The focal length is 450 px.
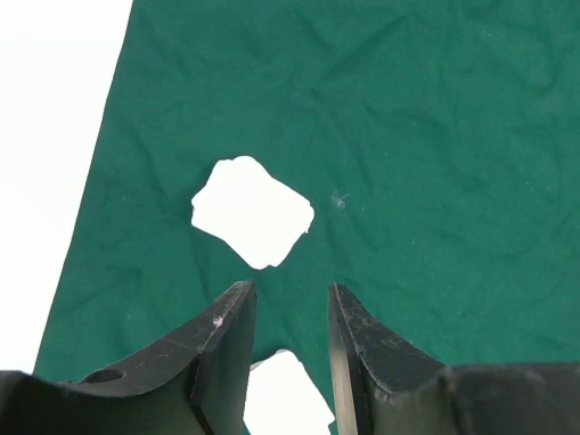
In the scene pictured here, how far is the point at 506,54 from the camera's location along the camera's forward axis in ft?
1.039

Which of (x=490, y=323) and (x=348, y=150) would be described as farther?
(x=490, y=323)

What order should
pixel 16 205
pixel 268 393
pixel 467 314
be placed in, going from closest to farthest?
pixel 16 205 → pixel 268 393 → pixel 467 314

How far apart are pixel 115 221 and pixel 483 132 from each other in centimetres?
26.0

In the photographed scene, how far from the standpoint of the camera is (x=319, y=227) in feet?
1.001

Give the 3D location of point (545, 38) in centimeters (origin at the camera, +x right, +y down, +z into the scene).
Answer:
(18.5, -13.0, 32.1)

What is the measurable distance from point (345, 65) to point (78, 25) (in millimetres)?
161

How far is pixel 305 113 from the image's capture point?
11.56 inches

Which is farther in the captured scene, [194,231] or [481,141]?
[481,141]

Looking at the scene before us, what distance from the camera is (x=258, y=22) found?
11.07 inches

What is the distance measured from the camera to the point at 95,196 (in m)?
0.275

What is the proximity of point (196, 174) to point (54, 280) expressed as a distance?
10.9 centimetres

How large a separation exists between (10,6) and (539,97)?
0.347 m

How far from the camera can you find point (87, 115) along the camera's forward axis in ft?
0.885

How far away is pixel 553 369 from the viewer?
1.26 inches

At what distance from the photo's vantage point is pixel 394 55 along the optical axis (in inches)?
11.84

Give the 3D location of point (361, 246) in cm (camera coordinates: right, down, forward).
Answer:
(5.1, 2.1, 31.3)

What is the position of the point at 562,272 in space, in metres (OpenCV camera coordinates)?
(0.222, 0.045, 0.350)

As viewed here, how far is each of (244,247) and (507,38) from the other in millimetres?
237

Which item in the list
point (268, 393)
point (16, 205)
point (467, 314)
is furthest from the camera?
point (467, 314)

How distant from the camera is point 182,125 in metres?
0.280

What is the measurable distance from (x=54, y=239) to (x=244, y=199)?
0.118 metres
